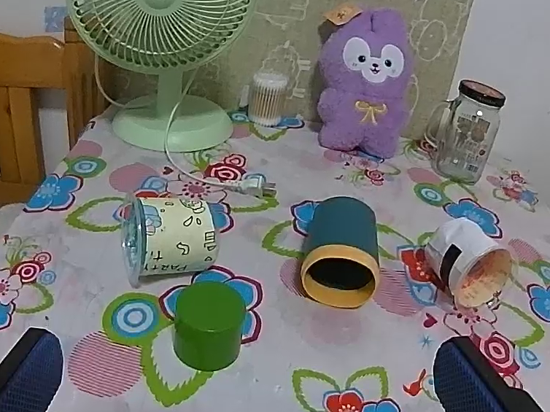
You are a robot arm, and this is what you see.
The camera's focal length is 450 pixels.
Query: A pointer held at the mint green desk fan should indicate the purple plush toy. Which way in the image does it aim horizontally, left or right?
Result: Right.
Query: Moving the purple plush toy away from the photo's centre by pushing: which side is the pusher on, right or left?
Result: Left.
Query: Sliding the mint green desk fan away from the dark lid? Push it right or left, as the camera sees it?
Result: Left.
